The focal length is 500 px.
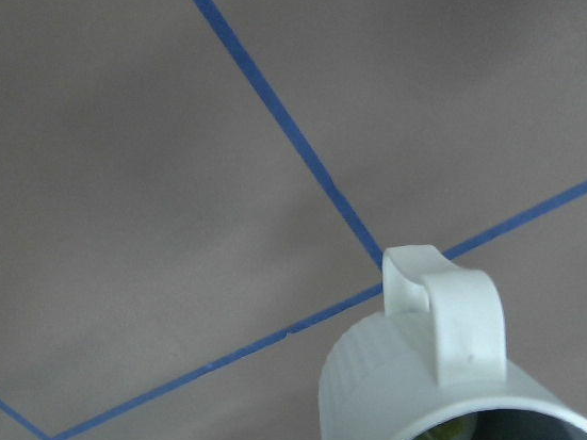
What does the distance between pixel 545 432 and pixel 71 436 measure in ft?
1.538

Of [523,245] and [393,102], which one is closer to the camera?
[393,102]

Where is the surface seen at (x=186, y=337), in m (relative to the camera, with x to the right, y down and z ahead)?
(-0.091, 0.100, 0.423)

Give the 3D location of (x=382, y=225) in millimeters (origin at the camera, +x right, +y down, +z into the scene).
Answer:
(66, 4, 364)

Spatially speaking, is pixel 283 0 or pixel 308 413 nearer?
pixel 283 0

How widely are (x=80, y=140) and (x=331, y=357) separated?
24.5 centimetres

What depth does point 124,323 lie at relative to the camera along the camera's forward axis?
1.377 ft

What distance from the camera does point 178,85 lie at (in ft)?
1.062

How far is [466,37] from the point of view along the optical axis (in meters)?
0.301

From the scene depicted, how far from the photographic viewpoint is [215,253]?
382 millimetres

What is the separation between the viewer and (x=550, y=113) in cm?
32.0

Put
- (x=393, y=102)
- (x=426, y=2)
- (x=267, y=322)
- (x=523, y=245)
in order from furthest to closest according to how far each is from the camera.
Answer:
(x=267, y=322)
(x=523, y=245)
(x=393, y=102)
(x=426, y=2)

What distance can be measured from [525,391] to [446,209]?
0.733ft

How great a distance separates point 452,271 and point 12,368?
43.9 cm

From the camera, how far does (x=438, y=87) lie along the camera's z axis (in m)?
0.316

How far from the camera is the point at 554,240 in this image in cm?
36.2

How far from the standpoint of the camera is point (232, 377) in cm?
44.3

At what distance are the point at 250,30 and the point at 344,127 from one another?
0.279 feet

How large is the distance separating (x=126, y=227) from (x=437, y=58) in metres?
0.249

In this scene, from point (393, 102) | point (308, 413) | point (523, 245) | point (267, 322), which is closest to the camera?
point (393, 102)

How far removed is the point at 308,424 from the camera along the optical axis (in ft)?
1.537

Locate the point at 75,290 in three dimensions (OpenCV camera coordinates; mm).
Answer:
(-178, 57, 406)

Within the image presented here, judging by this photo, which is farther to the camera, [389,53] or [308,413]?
[308,413]
